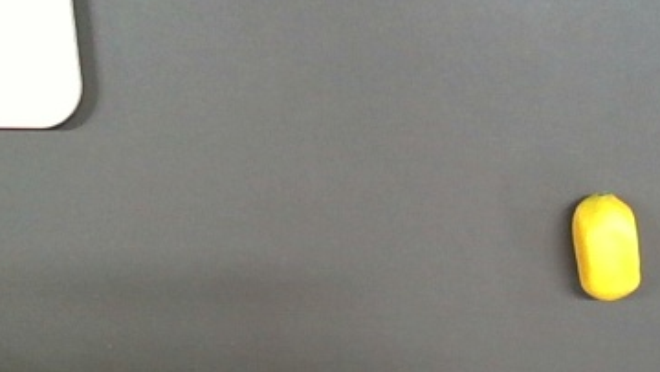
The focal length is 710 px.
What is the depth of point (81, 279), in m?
0.581
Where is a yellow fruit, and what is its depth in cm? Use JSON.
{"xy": [602, 222], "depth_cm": 51.3}
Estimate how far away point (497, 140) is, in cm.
53.8
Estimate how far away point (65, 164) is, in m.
0.552
